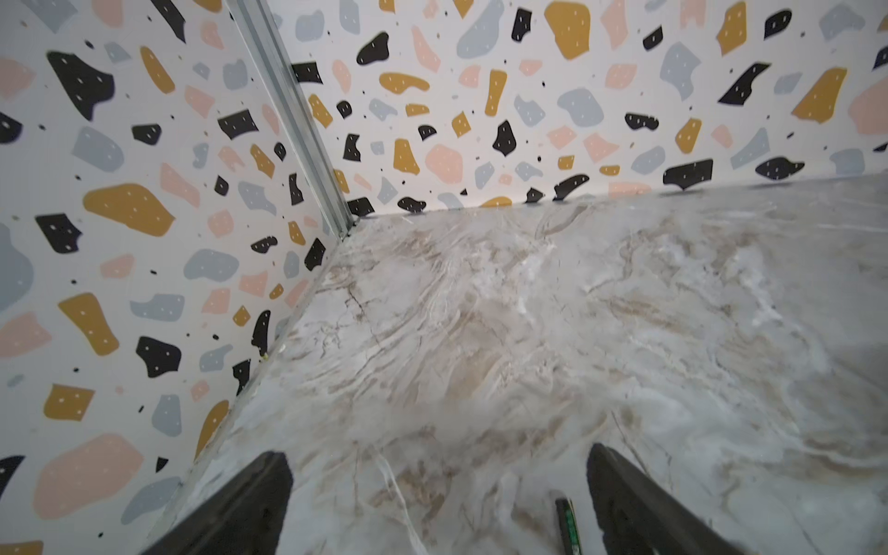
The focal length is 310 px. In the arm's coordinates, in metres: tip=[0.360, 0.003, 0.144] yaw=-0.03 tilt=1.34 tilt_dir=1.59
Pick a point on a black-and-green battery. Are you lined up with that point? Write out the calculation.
Black-and-green battery: at (562, 503)
Where the gripper would land if it went straight down: below the image
Error right in the image: about 0.055 m
Error up in the image: about 0.028 m
Image right, in the arm's axes = (cos(yaw), sin(yaw)) = (cos(-0.03), sin(-0.03)) = (1.000, -0.030)
Image up, in the arm's axes = (-sin(yaw), cos(yaw)) = (0.030, 1.000)
Move = error right * image right + error up * image up = 0.055 * (1.000, -0.030) + 0.028 * (0.030, 1.000) = (0.056, 0.026) m
Goal = tip + move = (0.360, 0.003) + (0.056, 0.026) = (0.416, 0.029) m
Length of the move = sqrt(0.056^2 + 0.026^2) = 0.062 m
Lined up (within 0.02 m)? 0.062 >= 0.02, so no
